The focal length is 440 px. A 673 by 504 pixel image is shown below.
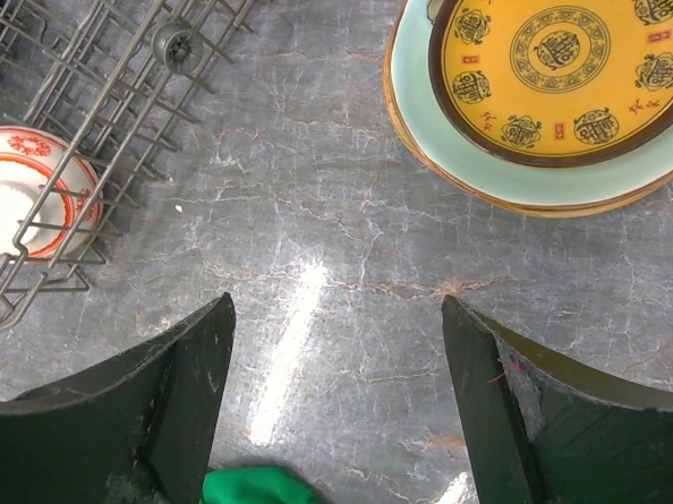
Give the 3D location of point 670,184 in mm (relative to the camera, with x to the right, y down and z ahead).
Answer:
(200, -41, 259)

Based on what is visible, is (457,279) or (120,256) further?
(120,256)

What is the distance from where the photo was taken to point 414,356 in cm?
30.0

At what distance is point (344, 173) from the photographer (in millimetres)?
327

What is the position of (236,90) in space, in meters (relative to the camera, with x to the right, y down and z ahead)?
(-0.083, -0.134, 0.366)

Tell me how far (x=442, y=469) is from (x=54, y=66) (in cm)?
49.9

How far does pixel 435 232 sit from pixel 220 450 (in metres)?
0.232

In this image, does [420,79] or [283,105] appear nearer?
[420,79]

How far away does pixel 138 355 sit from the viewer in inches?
3.81

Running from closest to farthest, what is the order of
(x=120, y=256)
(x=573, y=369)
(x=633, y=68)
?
(x=573, y=369)
(x=633, y=68)
(x=120, y=256)

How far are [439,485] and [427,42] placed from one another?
0.290 m

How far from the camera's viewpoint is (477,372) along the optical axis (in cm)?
11.1

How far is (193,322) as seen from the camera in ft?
0.392

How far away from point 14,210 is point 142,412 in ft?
1.022

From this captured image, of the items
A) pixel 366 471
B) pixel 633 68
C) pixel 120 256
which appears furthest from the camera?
pixel 120 256

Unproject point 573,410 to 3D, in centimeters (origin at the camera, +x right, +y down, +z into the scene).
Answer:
(3.6, 2.4, 6.6)

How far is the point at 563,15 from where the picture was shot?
26.2 centimetres

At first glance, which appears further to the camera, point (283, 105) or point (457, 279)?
point (283, 105)

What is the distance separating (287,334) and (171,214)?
146mm

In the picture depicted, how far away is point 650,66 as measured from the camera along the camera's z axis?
243 millimetres

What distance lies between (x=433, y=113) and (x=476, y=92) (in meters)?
0.030

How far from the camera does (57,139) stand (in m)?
0.357

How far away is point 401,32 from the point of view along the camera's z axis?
0.939 ft
